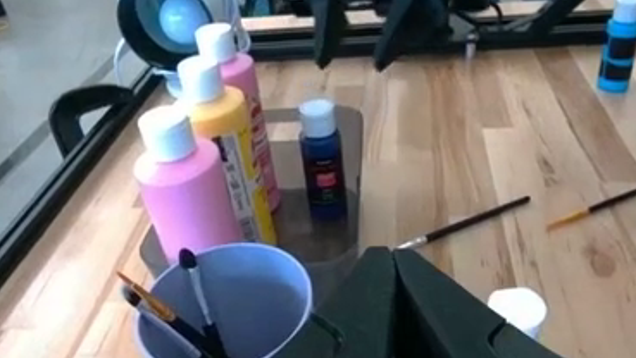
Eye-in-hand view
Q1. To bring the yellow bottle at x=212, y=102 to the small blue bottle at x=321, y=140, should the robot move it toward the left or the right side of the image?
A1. Right

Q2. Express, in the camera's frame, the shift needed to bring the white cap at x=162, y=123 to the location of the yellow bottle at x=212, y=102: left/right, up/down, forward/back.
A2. 0.5 in right, 0.8 in up, 2.5 in forward

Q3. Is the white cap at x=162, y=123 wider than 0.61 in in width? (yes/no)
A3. Yes

